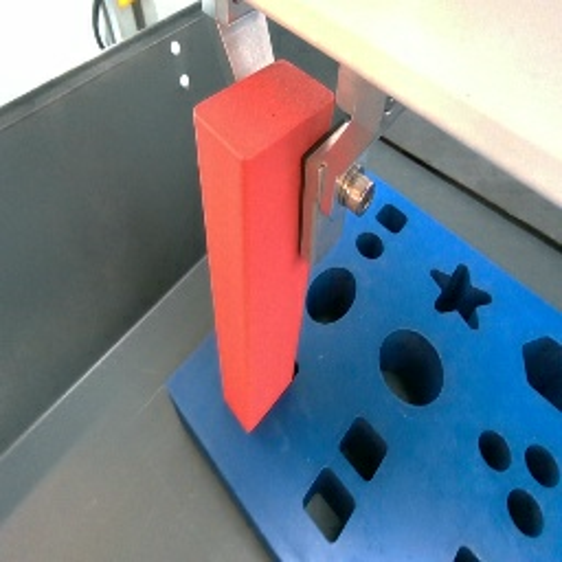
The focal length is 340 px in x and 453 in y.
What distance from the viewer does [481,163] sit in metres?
0.369

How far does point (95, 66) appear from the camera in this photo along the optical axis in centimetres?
22.9

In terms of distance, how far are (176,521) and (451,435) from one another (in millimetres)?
182

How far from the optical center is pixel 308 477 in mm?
196

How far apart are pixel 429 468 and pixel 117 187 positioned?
25.7cm

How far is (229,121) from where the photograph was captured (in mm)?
102

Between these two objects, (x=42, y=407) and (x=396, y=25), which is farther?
(x=42, y=407)

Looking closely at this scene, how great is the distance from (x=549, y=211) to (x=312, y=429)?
1.020 ft

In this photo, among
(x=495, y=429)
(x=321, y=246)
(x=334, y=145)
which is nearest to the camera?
(x=334, y=145)

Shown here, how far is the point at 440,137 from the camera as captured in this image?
388 millimetres

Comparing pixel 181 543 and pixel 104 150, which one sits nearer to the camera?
pixel 181 543

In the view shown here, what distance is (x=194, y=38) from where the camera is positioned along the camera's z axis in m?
0.271

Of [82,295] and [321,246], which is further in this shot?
[82,295]

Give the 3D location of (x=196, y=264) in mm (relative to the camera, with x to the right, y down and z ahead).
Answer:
(-75, -12, 331)

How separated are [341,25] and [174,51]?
9.02 inches

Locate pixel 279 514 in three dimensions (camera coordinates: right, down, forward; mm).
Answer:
(3, 96, 187)

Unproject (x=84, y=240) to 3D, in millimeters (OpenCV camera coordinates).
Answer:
(-140, -22, 251)

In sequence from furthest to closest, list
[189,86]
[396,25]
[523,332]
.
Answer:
[189,86] > [523,332] > [396,25]

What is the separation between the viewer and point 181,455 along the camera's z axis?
0.249 metres

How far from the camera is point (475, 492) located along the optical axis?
19.3 cm

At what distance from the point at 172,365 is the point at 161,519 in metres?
0.087

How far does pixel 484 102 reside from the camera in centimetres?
6.1

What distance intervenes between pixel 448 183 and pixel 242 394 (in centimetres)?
32.8
